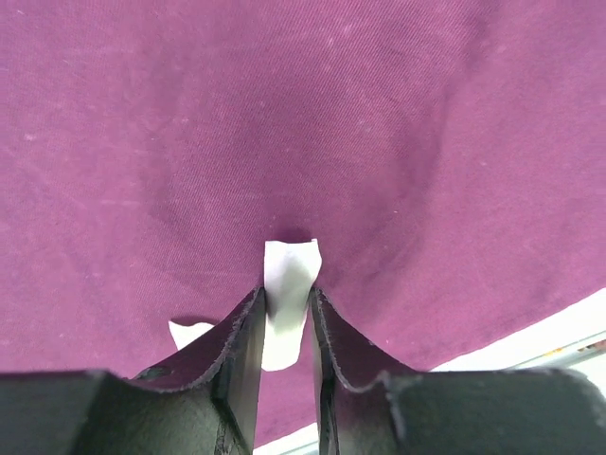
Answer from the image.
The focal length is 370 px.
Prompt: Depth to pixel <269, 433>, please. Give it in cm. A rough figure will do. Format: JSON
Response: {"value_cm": 22}

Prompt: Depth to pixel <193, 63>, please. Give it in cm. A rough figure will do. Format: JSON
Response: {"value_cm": 10}

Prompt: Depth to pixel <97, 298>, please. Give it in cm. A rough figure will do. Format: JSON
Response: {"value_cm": 15}

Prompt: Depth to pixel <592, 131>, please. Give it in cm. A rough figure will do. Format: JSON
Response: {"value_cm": 12}

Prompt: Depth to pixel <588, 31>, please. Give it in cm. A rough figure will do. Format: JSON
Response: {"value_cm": 10}

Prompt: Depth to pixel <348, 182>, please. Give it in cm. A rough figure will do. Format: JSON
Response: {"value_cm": 13}

